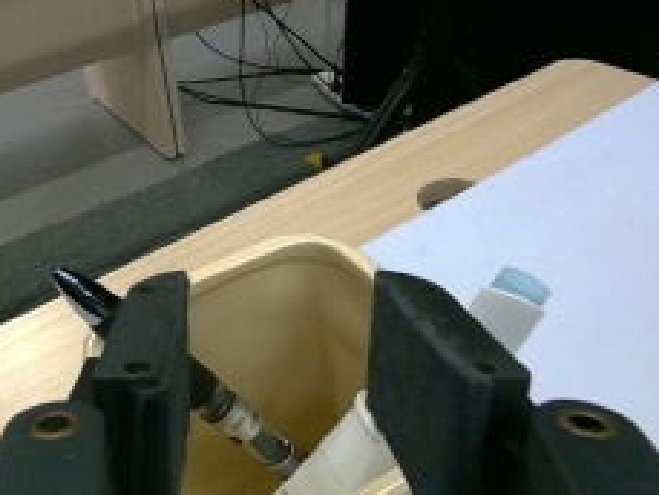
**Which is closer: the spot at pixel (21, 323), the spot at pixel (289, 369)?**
the spot at pixel (289, 369)

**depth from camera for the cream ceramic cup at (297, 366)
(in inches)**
8.2 inches

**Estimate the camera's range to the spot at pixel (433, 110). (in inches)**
58.3 inches

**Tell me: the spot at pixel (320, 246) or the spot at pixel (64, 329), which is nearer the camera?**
the spot at pixel (320, 246)

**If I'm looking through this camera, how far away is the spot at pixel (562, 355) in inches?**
12.0 inches

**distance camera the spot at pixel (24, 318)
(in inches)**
13.5 inches

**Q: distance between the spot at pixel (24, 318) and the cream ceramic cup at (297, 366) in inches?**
8.5 inches

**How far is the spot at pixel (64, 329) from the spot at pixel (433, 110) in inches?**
49.4 inches

